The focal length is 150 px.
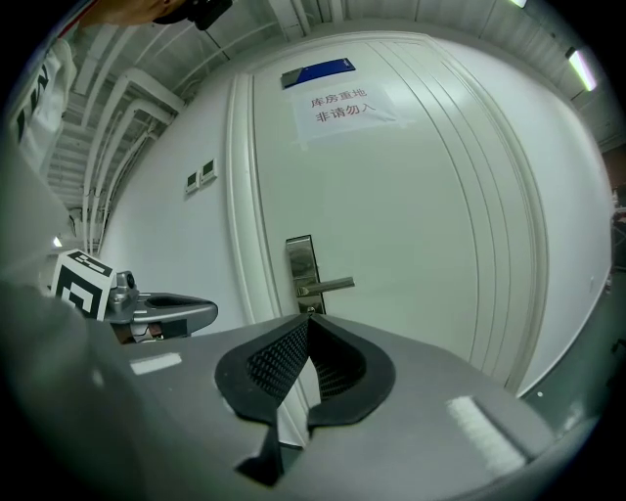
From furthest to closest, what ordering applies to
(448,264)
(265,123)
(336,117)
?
(265,123)
(336,117)
(448,264)

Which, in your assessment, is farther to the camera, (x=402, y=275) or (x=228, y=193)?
(x=228, y=193)

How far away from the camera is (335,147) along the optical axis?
350mm

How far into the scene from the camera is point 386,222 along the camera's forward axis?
32.5 cm

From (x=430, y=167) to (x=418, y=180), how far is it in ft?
0.189

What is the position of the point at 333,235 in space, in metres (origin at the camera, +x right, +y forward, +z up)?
(0.048, 0.356, 0.030)

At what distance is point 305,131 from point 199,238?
520 mm

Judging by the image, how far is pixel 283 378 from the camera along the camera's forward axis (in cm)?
7.1

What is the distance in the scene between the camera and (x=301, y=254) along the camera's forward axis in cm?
36.5

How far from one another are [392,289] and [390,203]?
0.207 meters

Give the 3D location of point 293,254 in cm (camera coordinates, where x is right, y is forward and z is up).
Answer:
(-4.9, 37.1, -1.8)

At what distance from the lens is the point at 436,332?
0.292 meters

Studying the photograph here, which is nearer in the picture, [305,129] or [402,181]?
[402,181]

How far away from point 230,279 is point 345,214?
40.2 cm

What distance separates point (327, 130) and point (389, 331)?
0.568m

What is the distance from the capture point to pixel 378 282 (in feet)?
1.088

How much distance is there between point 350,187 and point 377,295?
0.271 meters

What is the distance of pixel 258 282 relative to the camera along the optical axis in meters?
0.399

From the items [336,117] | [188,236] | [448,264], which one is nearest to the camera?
[448,264]

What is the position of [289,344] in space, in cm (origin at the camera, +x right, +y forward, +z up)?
(-1.4, 7.6, -5.7)

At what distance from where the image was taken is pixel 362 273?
0.340 m

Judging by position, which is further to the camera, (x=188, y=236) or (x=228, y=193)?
(x=188, y=236)

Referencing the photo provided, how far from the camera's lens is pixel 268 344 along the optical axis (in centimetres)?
6.2
